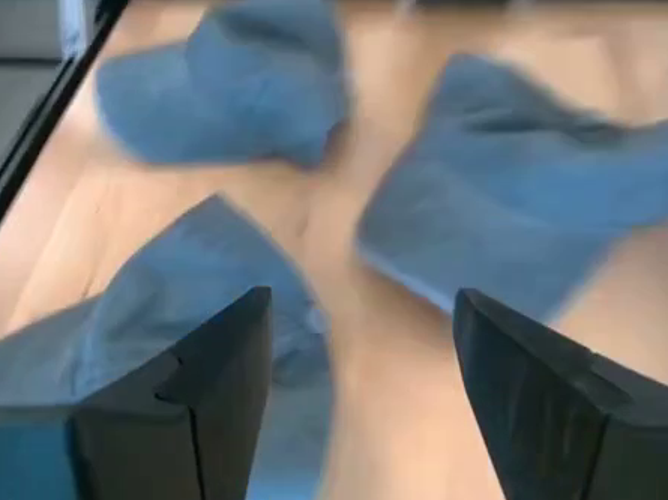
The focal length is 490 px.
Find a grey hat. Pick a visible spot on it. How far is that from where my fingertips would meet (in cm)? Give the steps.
Where the fingertips would meet: at (367, 326), depth ≈ 10.9 cm
Grey hat: at (231, 95), depth ≈ 35.8 cm
Ahead = object depth - fingertip depth = 35.8 - 10.9 = 24.9 cm
Right of the fingertips ≈ -7.5 cm
Down from the fingertips ≈ -12.7 cm
Total distance = √(ahead² + right² + down²) = √(24.9² + (-7.5)² + (-12.7)²) = 28.9 cm
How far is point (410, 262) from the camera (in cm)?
28.0
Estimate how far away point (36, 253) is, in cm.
35.5
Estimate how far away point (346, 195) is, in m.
0.363
